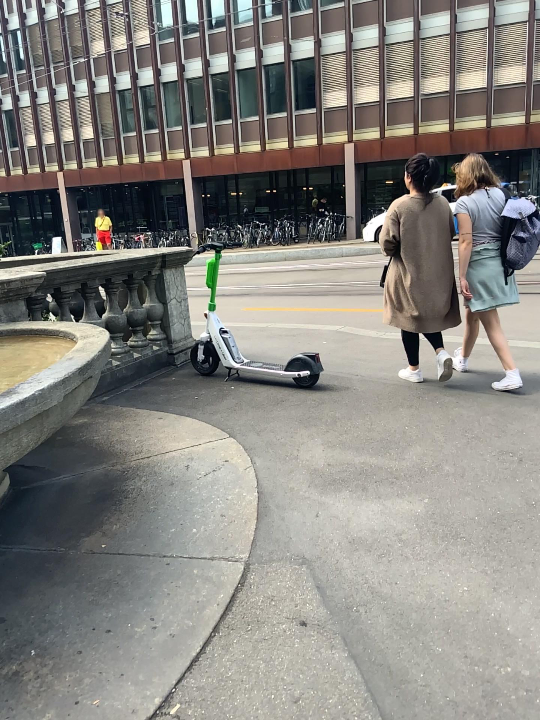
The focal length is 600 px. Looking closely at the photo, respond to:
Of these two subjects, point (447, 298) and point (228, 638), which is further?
point (447, 298)

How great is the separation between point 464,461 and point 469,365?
1697 millimetres

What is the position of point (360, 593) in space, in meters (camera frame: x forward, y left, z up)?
(2.21, -0.34, -0.89)

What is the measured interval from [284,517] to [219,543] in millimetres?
342

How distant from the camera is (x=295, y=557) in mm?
2451

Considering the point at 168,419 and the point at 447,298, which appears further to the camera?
the point at 447,298

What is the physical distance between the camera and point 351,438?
11.7 feet

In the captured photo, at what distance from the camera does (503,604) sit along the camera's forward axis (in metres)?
2.09

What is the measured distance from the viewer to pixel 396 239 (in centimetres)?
429

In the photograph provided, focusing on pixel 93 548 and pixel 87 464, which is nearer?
pixel 93 548

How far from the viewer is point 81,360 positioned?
265 cm

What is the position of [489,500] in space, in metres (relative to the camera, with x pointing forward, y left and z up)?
(2.75, -1.01, -0.68)

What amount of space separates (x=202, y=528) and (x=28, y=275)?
7.03 feet

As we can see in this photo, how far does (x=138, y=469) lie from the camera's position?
332 centimetres

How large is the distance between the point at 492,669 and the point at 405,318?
292cm

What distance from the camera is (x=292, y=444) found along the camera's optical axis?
140 inches

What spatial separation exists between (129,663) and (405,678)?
0.87 m

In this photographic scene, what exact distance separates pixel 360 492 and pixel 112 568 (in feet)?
3.96

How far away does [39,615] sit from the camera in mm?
2176

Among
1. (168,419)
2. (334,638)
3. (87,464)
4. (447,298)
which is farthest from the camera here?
(447,298)

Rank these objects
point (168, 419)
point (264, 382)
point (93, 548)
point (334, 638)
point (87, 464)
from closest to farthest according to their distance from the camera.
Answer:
point (334, 638) → point (93, 548) → point (87, 464) → point (168, 419) → point (264, 382)

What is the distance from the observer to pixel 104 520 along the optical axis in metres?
2.80

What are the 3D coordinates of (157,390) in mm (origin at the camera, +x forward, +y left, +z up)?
(4668, 867, -303)
